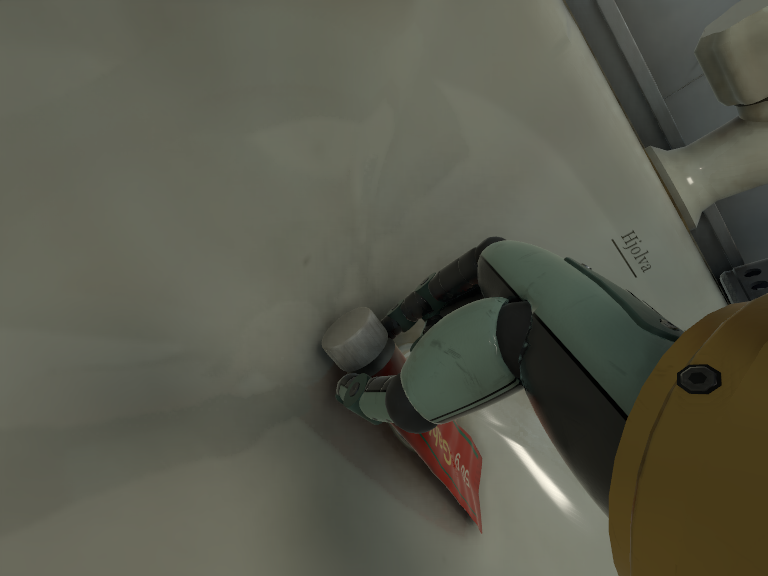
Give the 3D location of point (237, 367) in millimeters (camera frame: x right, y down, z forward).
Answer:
(-52, 28, 113)

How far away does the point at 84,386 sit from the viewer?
68 mm

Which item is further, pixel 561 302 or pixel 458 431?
pixel 458 431

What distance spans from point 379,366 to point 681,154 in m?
0.19

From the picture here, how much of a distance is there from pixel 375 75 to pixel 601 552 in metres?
0.28

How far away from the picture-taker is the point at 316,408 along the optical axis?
142 mm

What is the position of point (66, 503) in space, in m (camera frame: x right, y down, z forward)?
(-0.060, 0.041, 0.061)

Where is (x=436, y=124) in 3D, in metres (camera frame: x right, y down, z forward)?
(0.021, -0.065, 0.128)

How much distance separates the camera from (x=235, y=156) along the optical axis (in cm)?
10.0

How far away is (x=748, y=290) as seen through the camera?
0.678 ft

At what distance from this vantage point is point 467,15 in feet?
0.33

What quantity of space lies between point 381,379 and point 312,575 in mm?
70

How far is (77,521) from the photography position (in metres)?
0.06

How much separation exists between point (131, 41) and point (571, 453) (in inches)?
4.57

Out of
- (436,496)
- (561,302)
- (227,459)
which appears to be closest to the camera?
(561,302)

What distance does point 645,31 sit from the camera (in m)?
0.26

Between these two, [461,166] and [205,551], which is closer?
[205,551]

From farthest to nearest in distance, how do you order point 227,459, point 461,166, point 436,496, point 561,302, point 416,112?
point 436,496, point 461,166, point 416,112, point 227,459, point 561,302

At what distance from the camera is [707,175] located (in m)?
0.16

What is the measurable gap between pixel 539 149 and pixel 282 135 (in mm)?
107

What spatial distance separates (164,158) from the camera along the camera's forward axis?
82 millimetres

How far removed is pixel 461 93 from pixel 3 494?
0.512 ft
